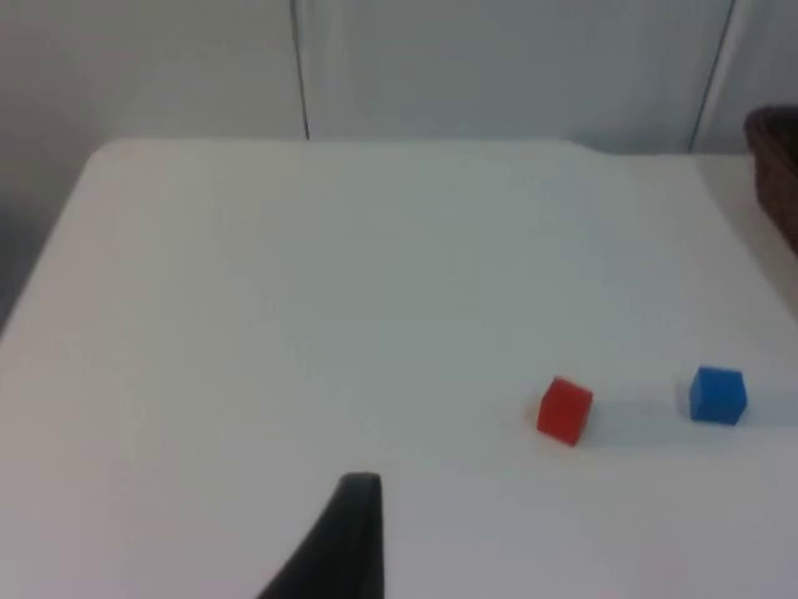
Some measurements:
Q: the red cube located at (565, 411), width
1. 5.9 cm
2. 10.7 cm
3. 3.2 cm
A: 3
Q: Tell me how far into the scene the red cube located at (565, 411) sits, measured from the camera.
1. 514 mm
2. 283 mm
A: 1
